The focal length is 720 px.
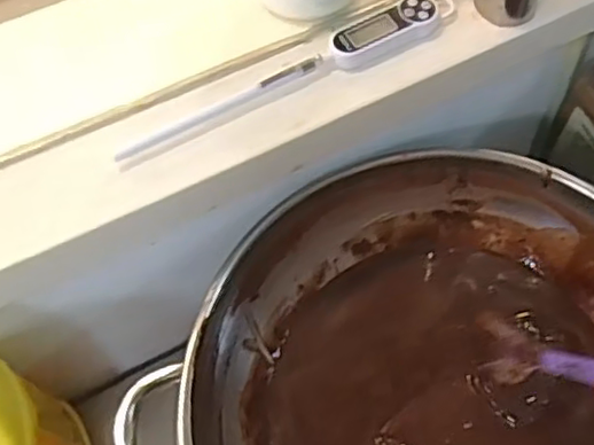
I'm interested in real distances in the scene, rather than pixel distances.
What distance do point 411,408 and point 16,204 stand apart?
30.7 centimetres

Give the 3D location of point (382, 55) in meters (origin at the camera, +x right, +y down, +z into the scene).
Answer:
(0.058, -0.112, 0.478)

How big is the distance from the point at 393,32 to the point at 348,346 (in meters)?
0.242

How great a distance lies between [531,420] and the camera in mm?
529

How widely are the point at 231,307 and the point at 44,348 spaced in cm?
17.4

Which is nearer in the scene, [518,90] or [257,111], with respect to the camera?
[257,111]

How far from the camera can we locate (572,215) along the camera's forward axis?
21.42 inches

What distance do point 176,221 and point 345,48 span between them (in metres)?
0.189

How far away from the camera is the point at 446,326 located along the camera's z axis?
1.862 feet

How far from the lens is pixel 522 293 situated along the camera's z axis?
58.2 cm

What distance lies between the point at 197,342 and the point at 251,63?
18.9 cm

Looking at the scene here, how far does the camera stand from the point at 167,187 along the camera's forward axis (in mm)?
462

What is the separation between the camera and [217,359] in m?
0.512

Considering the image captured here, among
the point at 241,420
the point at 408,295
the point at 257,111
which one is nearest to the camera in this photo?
the point at 257,111

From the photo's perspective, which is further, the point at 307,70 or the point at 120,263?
the point at 120,263

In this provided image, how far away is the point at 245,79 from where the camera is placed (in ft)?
1.553

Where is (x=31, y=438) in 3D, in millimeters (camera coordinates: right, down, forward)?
(-175, 142, 507)

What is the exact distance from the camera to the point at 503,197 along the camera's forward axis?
1.870 ft

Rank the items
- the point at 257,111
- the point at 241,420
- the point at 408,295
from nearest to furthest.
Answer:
1. the point at 257,111
2. the point at 241,420
3. the point at 408,295

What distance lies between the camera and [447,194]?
57.8 centimetres

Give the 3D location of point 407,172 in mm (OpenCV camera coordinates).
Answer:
(87, -39, 563)

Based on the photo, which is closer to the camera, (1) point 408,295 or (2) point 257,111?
(2) point 257,111

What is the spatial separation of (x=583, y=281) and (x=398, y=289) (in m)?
0.146
